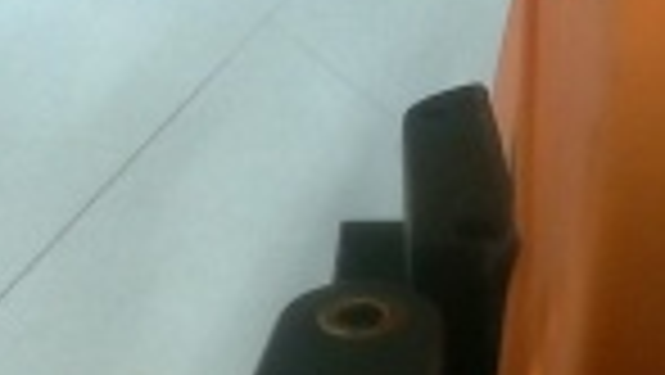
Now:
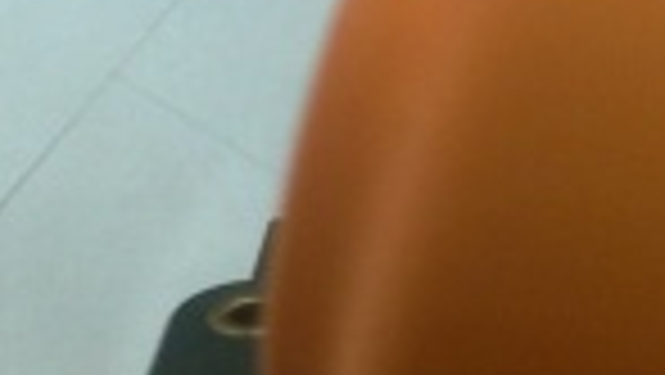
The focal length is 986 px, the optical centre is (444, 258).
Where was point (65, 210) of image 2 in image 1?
[214, 146]
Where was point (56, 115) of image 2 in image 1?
[211, 53]
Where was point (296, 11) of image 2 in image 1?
out of view
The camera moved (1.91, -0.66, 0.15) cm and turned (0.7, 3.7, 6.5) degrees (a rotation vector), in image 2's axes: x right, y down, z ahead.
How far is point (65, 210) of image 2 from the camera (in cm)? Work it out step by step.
Same point in image 1: (214, 146)
Lens distortion: small
Without the rotation = (214, 146) rotated by (-0.7, -3.7, -6.5) degrees = (135, 187)
Disparity in x = 135 - 65 = 70 px
Pixels from centre = 135 - 444 = -309 px
Depth = (focal length * move right - pixels from centre * move ahead) / disparity = (986 * 1.91 - (-309) * 0.15) / 70 = (1883.26 - (-46.35)) / 70 = 1929.61 / 70 = 27.6 cm
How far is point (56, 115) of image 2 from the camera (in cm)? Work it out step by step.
Same point in image 1: (211, 53)
Lens distortion: small
Without the rotation = (211, 53) rotated by (-0.7, -3.7, -6.5) degrees = (122, 94)
Disparity in x = 122 - 56 = 66 px
Pixels from centre = 122 - 444 = -322 px
Depth = (focal length * move right - pixels from centre * move ahead) / disparity = (986 * 1.91 - (-322) * 0.15) / 66 = (1883.26 - (-48.3)) / 66 = 1931.56 / 66 = 29.3 cm
